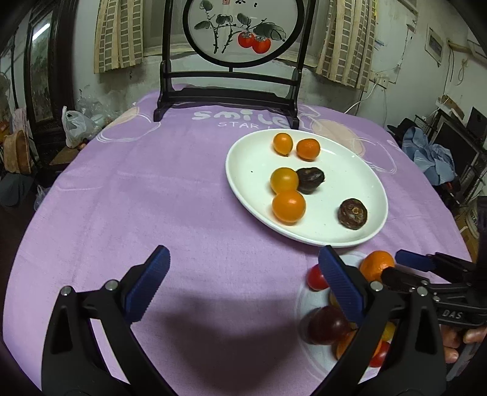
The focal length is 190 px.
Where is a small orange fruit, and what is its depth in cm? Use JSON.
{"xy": [308, 149], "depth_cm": 30.5}
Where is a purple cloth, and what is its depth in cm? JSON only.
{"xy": [217, 329], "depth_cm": 13.1}
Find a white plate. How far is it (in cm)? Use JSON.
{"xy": [252, 160], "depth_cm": 30.0}
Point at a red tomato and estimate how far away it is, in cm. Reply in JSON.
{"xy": [317, 282], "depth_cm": 15.7}
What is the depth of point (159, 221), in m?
0.201
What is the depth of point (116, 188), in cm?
22.1
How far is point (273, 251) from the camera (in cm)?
19.6
